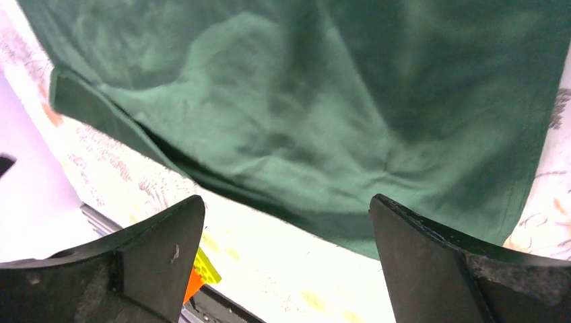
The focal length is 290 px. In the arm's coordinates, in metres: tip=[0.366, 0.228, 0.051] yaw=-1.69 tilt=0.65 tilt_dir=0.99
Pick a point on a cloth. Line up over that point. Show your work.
Cloth: at (316, 103)
Where the gripper would land: (331, 157)
Gap right in the image ≈ -0.012 m
Gap up in the image ≈ 0.033 m
Image right, in the arm's axes = (cos(yaw), sin(yaw)) = (cos(-1.69), sin(-1.69)) = (-0.119, -0.993)
Image up, in the arm's axes = (-sin(yaw), cos(yaw)) = (0.993, -0.119)
Move = gap right * image right + gap up * image up = -0.012 * (-0.119, -0.993) + 0.033 * (0.993, -0.119) = (0.034, 0.008) m
Goal = tip + move = (0.366, 0.228) + (0.034, 0.008) = (0.400, 0.236) m
Length of the move = sqrt(0.034^2 + 0.008^2) = 0.035 m
Lined up before the move (within 0.02 m)? 0.035 >= 0.02, so no
